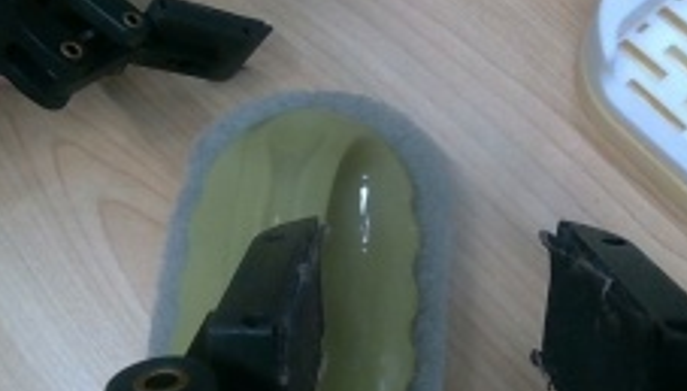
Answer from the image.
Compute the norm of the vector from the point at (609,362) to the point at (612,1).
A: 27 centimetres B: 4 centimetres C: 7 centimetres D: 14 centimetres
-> D
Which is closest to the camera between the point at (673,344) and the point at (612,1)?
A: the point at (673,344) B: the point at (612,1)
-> A
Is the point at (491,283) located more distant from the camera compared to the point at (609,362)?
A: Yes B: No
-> A
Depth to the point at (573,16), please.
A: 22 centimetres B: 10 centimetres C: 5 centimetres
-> A
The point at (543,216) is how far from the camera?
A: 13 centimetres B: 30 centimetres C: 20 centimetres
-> C
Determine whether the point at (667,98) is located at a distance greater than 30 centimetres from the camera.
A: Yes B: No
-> B
